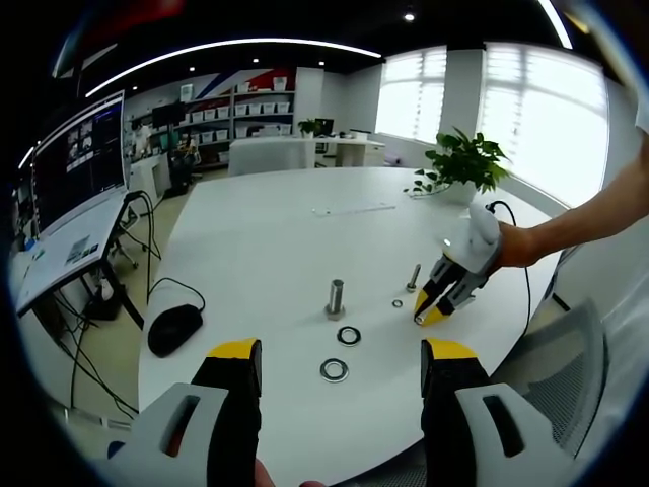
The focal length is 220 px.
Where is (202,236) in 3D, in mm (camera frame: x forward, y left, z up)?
(495, 363, 30)

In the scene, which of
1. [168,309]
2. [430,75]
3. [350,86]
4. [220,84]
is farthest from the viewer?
[350,86]

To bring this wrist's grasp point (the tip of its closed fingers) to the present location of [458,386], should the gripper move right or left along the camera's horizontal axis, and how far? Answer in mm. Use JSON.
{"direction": "right", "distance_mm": 43}

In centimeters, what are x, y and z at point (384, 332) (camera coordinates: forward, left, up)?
(31.0, -7.4, -13.1)

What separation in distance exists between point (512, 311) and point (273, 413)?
1.596ft

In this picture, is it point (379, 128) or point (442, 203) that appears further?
point (379, 128)

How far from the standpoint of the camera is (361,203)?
747 mm

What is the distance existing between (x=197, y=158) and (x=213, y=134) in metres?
0.710

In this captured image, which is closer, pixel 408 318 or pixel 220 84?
pixel 408 318

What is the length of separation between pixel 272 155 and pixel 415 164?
8.931 ft

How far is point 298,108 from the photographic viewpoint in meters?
3.991

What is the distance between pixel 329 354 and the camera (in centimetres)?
27.3

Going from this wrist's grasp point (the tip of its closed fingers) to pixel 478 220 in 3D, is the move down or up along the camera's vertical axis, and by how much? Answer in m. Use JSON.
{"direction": "up", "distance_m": 0.089}

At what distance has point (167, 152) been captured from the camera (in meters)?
2.484

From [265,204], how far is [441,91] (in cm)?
321.4

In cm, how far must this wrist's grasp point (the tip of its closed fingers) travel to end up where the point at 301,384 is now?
17.1

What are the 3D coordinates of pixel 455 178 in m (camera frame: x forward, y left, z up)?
(0.819, -0.528, 0.312)

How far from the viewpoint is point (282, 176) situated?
3.270ft

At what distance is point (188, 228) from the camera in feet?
1.720

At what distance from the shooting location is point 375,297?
1.222 ft

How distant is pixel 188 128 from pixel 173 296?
15.663 feet

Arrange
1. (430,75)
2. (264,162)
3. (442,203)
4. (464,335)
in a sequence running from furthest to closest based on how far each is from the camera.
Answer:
(430,75) > (264,162) > (442,203) > (464,335)

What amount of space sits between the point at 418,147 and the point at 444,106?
2.751ft

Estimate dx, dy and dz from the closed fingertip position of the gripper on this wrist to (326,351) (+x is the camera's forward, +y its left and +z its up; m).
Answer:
(0.161, 0.020, -0.087)

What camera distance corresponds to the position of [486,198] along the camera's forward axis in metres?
1.094

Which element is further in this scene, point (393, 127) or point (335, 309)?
point (393, 127)

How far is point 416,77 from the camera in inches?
101.01
